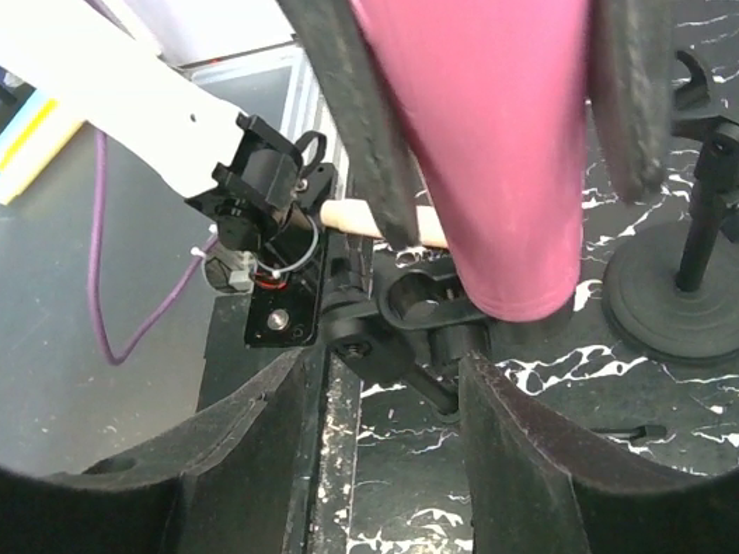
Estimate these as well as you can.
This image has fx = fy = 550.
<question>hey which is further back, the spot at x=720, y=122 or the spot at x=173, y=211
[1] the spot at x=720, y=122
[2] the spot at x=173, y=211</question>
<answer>[2] the spot at x=173, y=211</answer>
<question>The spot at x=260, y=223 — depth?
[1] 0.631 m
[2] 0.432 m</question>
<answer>[2] 0.432 m</answer>
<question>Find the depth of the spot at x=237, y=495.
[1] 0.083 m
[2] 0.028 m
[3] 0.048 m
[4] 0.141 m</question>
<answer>[1] 0.083 m</answer>
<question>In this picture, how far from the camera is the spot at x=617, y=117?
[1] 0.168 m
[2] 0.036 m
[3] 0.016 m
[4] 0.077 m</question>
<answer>[4] 0.077 m</answer>
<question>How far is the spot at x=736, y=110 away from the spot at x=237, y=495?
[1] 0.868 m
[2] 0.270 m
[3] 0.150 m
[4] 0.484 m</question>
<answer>[2] 0.270 m</answer>
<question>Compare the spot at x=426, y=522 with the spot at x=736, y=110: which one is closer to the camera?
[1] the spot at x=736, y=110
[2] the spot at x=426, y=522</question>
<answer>[1] the spot at x=736, y=110</answer>
